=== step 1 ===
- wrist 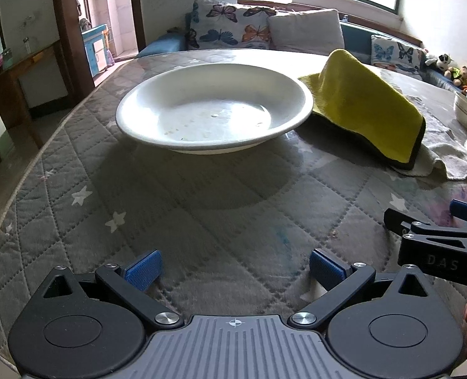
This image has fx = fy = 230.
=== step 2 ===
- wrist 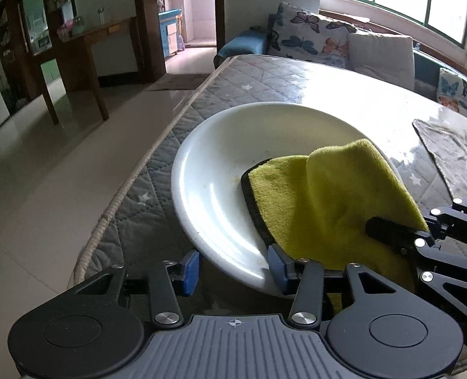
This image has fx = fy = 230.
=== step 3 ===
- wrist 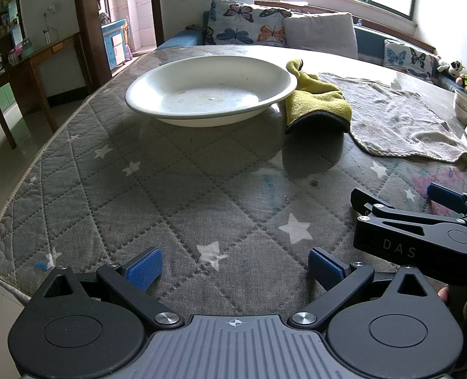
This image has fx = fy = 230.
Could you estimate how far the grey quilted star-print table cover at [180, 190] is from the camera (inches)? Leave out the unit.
7.9
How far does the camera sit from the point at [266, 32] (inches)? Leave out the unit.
55.8
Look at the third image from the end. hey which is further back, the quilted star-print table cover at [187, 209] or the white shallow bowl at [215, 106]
white shallow bowl
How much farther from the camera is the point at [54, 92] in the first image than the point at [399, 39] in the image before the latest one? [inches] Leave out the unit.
23.6
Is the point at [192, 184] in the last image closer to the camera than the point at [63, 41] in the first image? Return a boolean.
true
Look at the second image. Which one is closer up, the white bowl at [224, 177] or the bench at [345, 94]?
white bowl
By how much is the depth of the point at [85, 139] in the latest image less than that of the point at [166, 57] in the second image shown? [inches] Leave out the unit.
95.6
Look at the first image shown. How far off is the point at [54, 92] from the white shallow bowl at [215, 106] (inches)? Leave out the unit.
98.1
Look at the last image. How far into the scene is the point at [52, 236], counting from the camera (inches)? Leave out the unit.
6.5
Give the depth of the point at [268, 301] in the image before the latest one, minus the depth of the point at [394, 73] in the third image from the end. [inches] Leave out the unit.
-14.3
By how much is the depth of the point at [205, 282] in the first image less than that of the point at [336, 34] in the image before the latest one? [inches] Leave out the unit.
44.7
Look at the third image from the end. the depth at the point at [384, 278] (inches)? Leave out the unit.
3.1
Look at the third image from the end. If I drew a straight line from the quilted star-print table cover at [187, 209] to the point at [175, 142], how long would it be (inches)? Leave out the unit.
2.2
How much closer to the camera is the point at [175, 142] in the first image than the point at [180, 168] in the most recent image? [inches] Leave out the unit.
1.6
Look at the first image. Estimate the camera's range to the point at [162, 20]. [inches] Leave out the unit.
56.8
